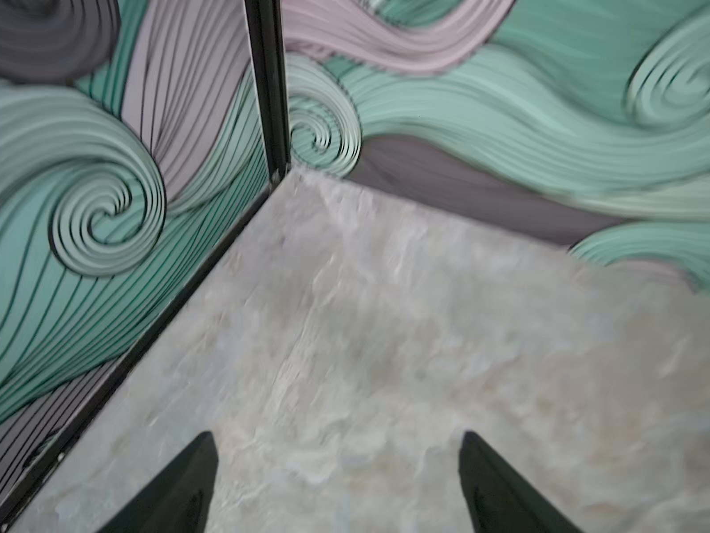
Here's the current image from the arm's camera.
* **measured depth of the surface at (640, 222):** 392mm
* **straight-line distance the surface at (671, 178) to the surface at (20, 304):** 629mm
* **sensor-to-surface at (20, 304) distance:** 210mm
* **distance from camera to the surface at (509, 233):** 423mm
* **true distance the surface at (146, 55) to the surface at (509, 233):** 446mm
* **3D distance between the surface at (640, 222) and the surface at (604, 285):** 87mm
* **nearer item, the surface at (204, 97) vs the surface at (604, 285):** the surface at (204, 97)
